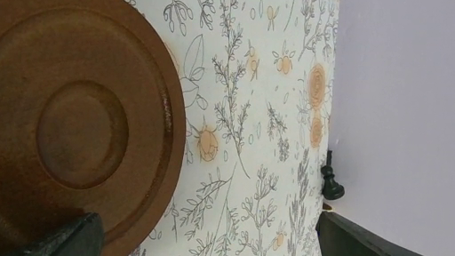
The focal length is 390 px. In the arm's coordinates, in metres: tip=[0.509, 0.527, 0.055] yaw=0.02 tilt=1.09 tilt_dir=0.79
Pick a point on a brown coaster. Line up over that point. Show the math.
Brown coaster: pixel (44, 112)
Spot straight below the gripper: (142, 201)
Offset right in the image ≈ -0.041 m
Offset up in the image ≈ 0.042 m
Image right, in the arm's axes = (cos(yaw), sin(yaw)) = (cos(0.02), sin(0.02)) = (1.000, 0.020)
Image up, in the arm's axes = (-sin(yaw), cos(yaw)) = (-0.020, 1.000)
Move = offset right * image right + offset up * image up = -0.041 * (1.000, 0.020) + 0.042 * (-0.020, 1.000) = (-0.042, 0.041) m
New position = tip + move = (0.509, 0.527) + (-0.042, 0.041) = (0.467, 0.568) m
Distance to move = sqrt((-0.042)^2 + 0.041^2) = 0.059 m
Lined up to begin with (within 0.02 m)? 0.059 >= 0.02, so no
